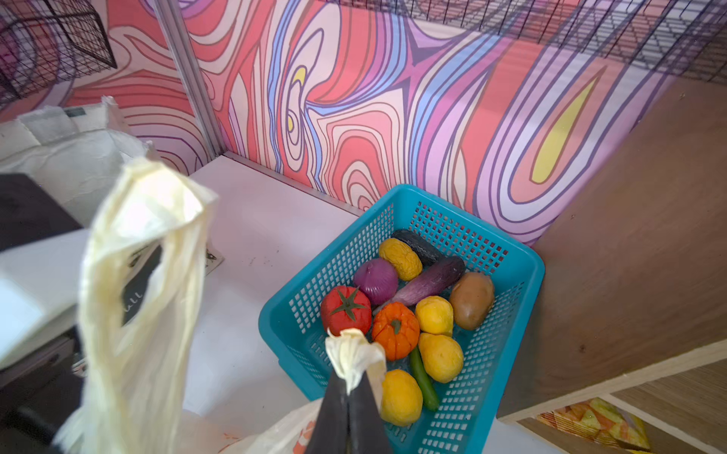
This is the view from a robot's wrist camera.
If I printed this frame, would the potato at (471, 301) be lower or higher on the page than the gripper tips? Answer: higher
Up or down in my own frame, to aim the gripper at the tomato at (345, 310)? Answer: down
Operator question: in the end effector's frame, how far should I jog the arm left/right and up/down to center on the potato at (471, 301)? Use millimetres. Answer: right by 193mm, down by 185mm
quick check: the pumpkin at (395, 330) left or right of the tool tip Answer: right
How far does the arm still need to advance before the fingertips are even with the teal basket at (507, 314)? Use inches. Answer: ~7.7in
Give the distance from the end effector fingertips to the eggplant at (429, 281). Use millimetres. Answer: ~356mm
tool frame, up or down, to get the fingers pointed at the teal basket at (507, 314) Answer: down
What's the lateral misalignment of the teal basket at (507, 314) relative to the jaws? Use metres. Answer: right by 0.222m
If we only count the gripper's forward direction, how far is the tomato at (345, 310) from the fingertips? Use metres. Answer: ~0.214m
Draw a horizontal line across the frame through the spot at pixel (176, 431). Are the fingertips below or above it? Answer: above
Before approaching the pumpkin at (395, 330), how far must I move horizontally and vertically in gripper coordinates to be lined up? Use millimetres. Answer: right by 67mm, down by 192mm
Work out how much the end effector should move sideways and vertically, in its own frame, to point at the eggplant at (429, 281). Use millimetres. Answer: right by 137mm, down by 179mm
